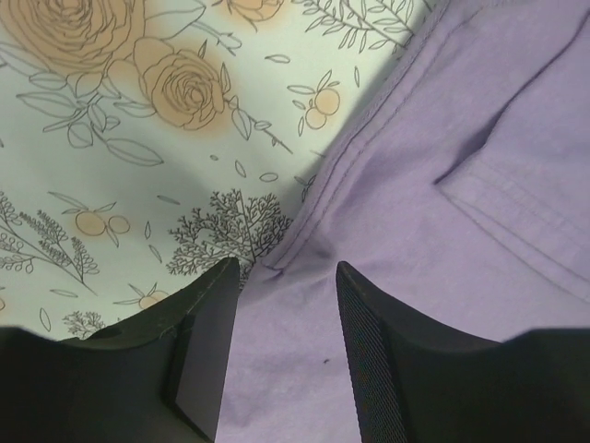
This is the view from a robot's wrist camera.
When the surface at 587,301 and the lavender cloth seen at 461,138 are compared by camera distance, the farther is the surface at 587,301.
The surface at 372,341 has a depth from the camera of 8 cm.
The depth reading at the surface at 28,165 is 13 cm.
